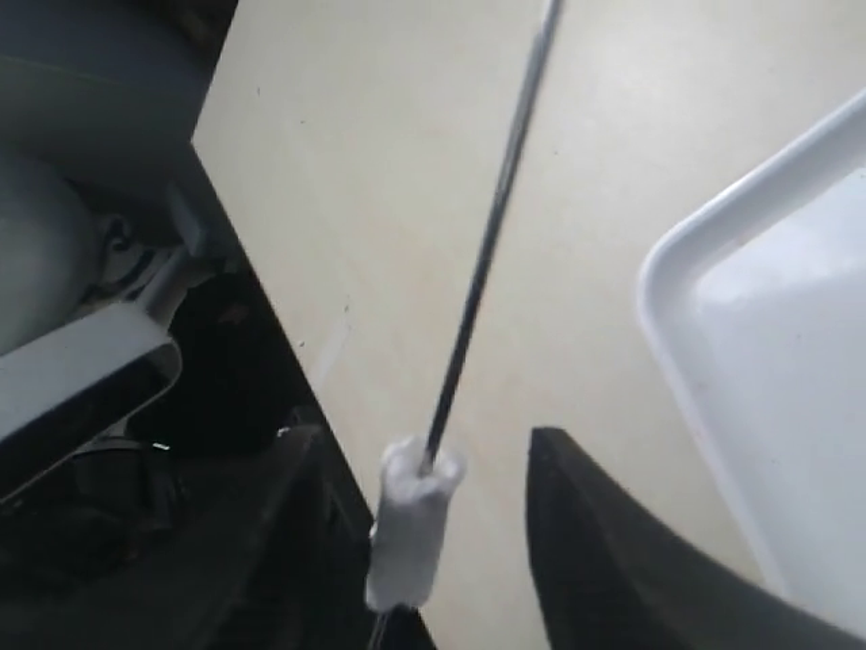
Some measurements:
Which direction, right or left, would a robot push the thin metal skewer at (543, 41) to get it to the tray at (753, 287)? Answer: right
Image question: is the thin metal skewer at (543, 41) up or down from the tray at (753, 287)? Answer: up
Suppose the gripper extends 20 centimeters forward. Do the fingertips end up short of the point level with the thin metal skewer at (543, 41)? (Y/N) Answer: Y
